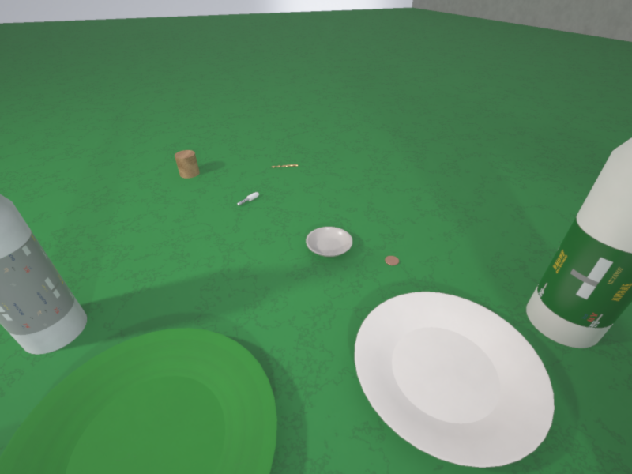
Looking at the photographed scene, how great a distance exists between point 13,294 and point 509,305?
2.043 ft

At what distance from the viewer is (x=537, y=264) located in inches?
21.90

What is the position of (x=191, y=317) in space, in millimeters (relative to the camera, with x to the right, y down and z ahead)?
(-175, 114, 477)

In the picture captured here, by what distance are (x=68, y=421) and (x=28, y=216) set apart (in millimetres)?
508

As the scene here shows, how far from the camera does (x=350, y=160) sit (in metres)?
0.87

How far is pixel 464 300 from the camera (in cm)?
46.7

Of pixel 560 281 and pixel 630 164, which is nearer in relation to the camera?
pixel 630 164

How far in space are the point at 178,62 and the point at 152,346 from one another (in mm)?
1890

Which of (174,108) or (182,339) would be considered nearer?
(182,339)

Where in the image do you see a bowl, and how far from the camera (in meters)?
(329, 241), 0.603 meters

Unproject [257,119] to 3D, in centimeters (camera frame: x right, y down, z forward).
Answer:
(-19.1, -38.5, 111.8)

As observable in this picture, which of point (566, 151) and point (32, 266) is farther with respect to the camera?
point (566, 151)

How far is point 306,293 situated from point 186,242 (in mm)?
251

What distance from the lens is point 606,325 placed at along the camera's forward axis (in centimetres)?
40.6

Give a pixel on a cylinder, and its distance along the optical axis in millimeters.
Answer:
(187, 163), 783 millimeters

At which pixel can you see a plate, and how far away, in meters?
[454,379], 0.397 meters

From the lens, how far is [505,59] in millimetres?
1818

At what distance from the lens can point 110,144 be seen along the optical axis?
96.5cm

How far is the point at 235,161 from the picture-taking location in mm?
871

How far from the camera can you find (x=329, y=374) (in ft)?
1.34
